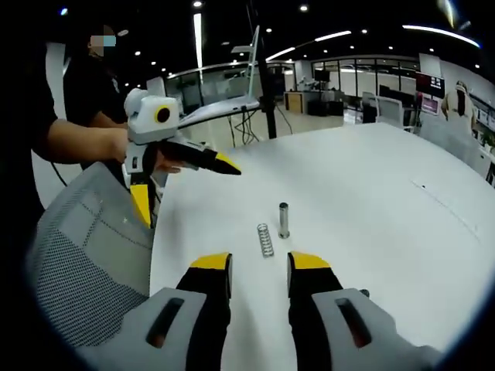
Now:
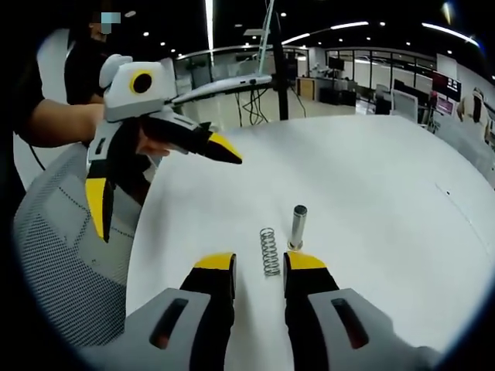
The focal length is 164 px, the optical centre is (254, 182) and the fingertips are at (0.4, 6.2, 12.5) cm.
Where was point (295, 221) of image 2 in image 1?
[281, 215]
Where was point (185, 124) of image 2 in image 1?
[195, 146]
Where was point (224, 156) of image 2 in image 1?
[227, 170]
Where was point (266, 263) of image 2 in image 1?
[264, 250]
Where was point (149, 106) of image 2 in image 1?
[168, 132]
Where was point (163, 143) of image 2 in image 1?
[176, 162]
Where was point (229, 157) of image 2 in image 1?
[231, 170]
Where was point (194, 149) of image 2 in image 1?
[204, 165]
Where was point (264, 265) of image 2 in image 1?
[262, 252]
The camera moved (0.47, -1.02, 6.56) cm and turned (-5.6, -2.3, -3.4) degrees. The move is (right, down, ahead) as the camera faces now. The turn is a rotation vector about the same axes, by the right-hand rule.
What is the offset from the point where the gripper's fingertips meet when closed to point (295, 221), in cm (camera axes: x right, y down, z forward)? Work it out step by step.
In image 1: (281, 215)
Lens distortion: small
Corrected for the turn = (281, 215) rotated by (5.6, 2.3, 3.4) degrees = (286, 200)
Shift in y = 200 - 221 = -21 px
Pixels from centre = 200 - 182 = 18 px
Depth = (focal length × move down - pixels from centre × move ahead) / shift = (164 × (-1.02) - 18 × 6.56) / (-21) = (-167.28 - 118.08) / (-21) = -285.36 / (-21) = 13.6 cm
Right of the camera ≈ 3.6 cm
Down from the camera ≈ 3.4 cm
From the fingertips = (right, down, depth) - fingertips = (3.6, 3.4, 13.6) - (0.4, 6.2, 12.5) = (3.2, -2.8, 1.1) cm
Is that point where the fingertips would close? no
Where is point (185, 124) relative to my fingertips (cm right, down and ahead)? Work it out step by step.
In image 1: (195, 146)
Lens distortion: too large to triangulate
Estimated depth ≈ 17.6 cm
Right of the camera ≈ -8.2 cm
Down from the camera ≈ -7.0 cm
From the fingertips = (right, down, depth) - fingertips = (-8.2, -7.0, 17.6) - (0.4, 6.2, 12.5) = (-8.6, -13.2, 5.1) cm
Is that point where the fingertips would close? no
